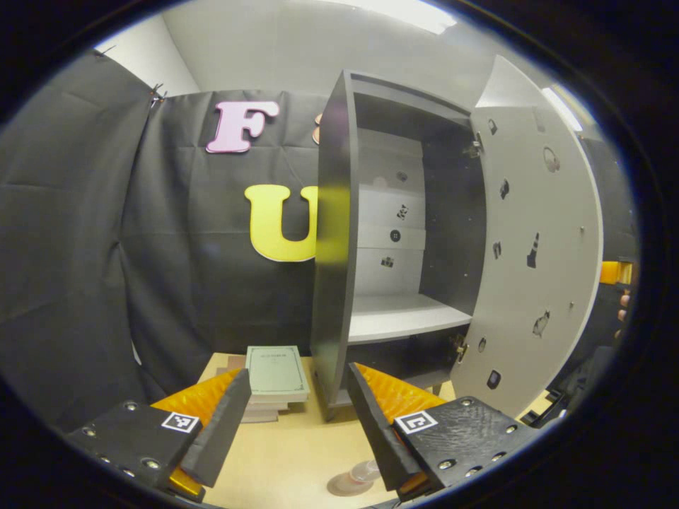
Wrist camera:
(1) The cabinet located at 335,240: less than 20 cm from camera?
(A) No (B) Yes
Solution: A
(2) In this image, which is closer: point 291,405 or point 398,242?
(A) point 291,405 (B) point 398,242
Solution: A
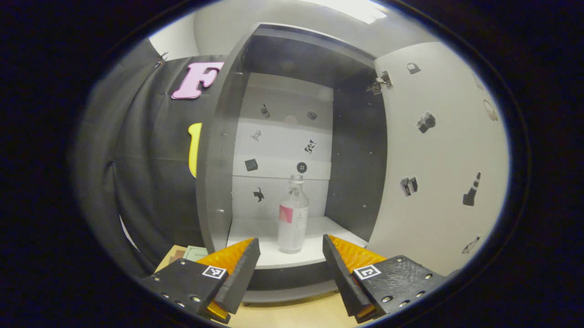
(3) The white shelf located at 283,257: less than 20 cm from camera?
(A) No (B) Yes
Solution: A
(4) In this image, which is closer: point 343,197 or point 381,192?
(A) point 381,192 (B) point 343,197
Solution: A
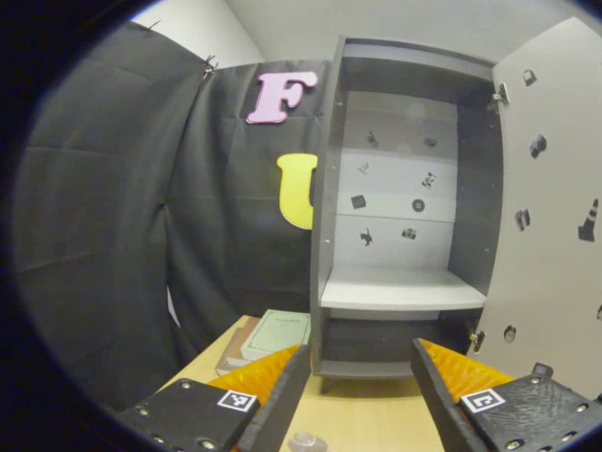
(5) Point 494,184: less than 30 cm from camera?
(A) Yes (B) No
Solution: B
(6) In this image, which is closer: point 260,232 or point 543,124?
(A) point 260,232 (B) point 543,124
Solution: B
